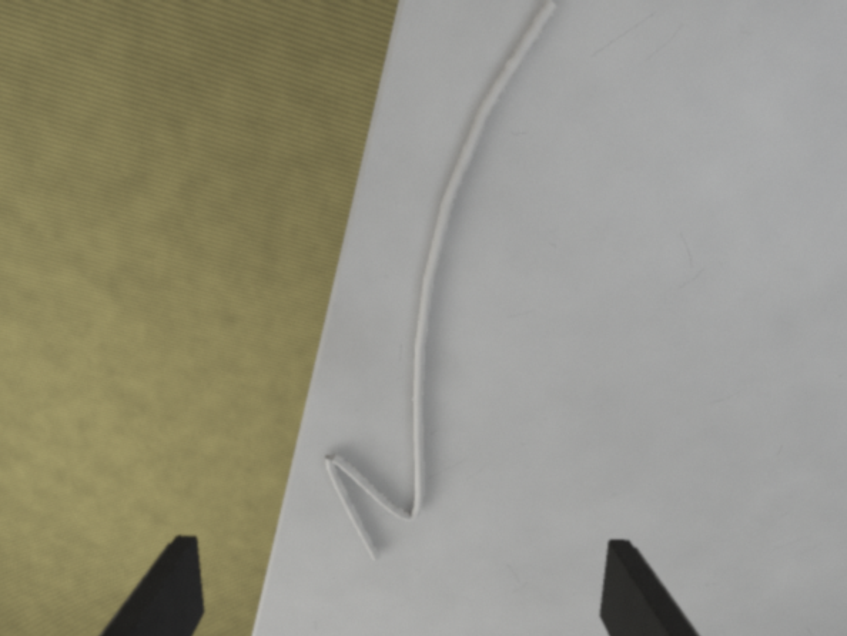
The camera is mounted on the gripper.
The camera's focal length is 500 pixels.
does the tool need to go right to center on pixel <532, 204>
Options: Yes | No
Yes
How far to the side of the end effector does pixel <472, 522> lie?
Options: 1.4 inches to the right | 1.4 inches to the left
1.4 inches to the right
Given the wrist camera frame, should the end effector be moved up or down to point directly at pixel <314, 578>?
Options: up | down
down
